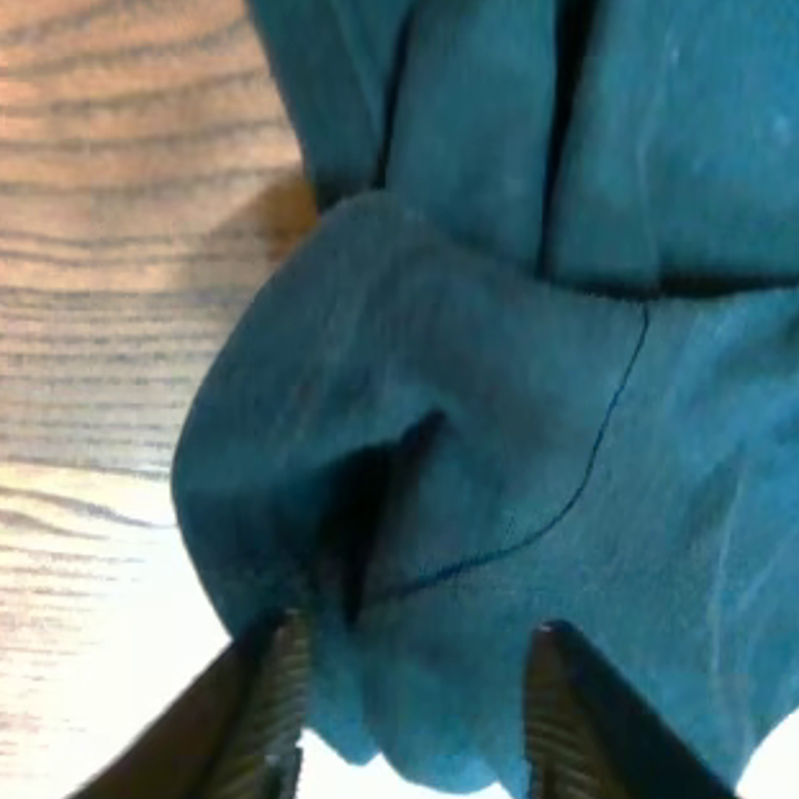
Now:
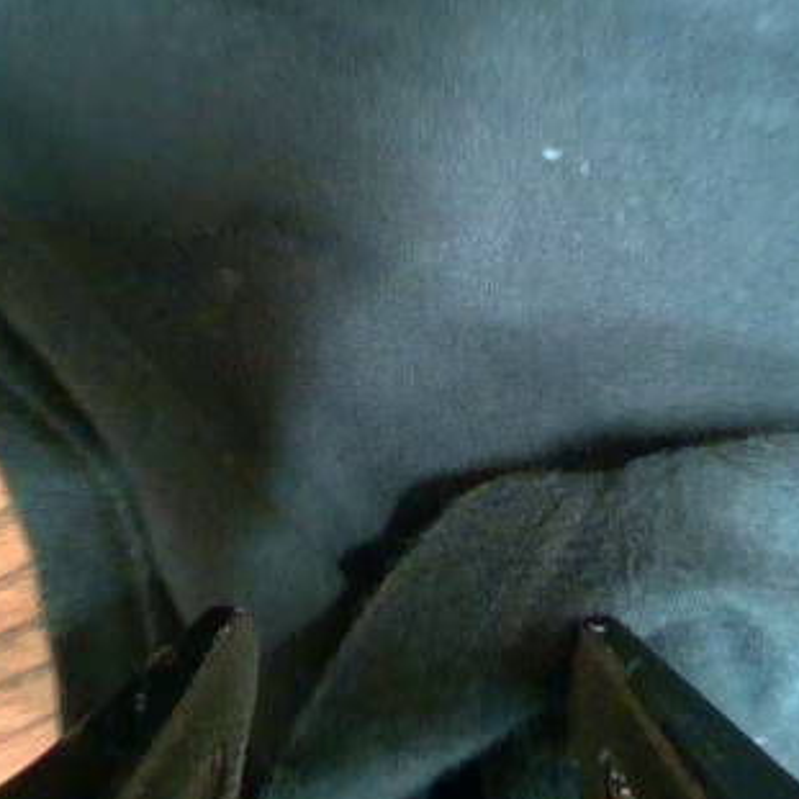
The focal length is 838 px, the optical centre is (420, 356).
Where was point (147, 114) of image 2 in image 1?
out of view
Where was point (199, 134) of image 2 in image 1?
out of view
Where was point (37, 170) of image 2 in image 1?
out of view
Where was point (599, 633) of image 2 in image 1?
on the gripper
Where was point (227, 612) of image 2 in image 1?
on the gripper
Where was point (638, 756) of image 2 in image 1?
on the gripper
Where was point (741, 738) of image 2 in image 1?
on the gripper
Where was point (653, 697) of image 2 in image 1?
on the gripper
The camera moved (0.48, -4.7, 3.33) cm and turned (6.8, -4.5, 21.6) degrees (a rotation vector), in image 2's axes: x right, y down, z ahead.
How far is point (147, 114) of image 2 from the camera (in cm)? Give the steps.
Same point in image 1: out of view, so can't triangulate
Depth ≈ 10.9 cm
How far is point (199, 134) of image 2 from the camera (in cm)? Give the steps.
Same point in image 1: out of view, so can't triangulate
Depth ≈ 11.0 cm
